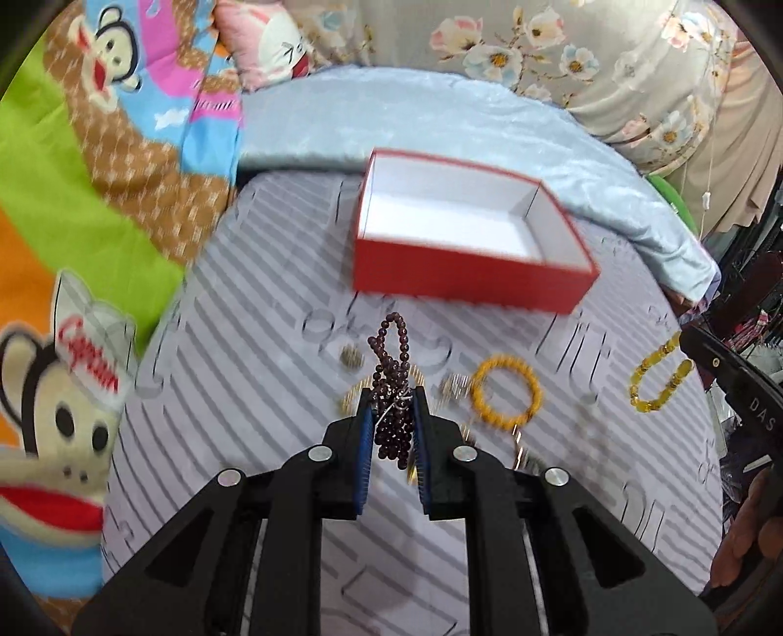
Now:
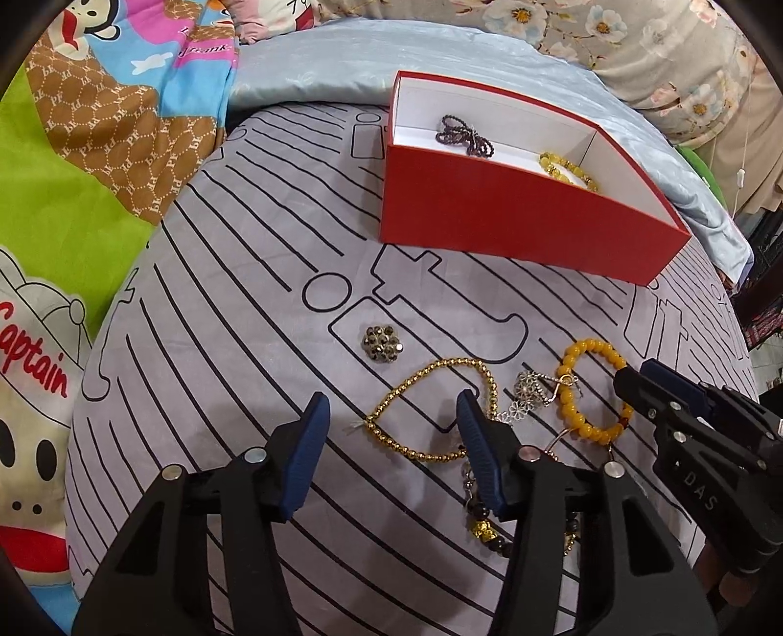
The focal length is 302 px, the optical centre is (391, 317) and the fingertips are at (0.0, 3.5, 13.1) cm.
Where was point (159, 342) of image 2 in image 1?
[202, 353]
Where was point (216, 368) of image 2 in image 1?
[246, 372]
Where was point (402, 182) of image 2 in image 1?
[368, 258]
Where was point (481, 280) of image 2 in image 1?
[422, 314]
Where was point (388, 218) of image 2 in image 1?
[359, 277]
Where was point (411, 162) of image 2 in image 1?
[373, 247]
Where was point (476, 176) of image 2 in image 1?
[421, 253]
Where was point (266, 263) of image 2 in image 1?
[279, 302]
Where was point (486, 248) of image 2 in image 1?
[431, 293]
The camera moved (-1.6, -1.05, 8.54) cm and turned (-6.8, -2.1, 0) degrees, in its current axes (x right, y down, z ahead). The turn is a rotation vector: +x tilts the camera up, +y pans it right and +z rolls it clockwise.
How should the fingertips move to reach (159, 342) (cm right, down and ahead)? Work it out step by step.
Same point in image 1: (202, 353)
Lens distortion: too large to triangulate
Depth ≈ 12.8 cm
Right of the camera ≈ -12.6 cm
Down from the camera ≈ 1.3 cm
From the fingertips = (right, down, depth) − fingertips = (-12.6, 1.3, 12.8) − (0.0, 3.5, 13.1) = (-12.6, -2.2, -0.3) cm
Between the fingers? no
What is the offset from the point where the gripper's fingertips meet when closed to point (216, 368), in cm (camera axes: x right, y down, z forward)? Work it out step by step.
Same point in image 1: (246, 372)
Lens distortion: too large to triangulate
Depth ≈ 12.7 cm
Right of the camera ≈ -8.5 cm
Down from the camera ≈ 2.5 cm
From the fingertips = (right, down, depth) − fingertips = (-8.5, 2.5, 12.7) − (0.0, 3.5, 13.1) = (-8.5, -1.0, -0.4) cm
Between the fingers? no
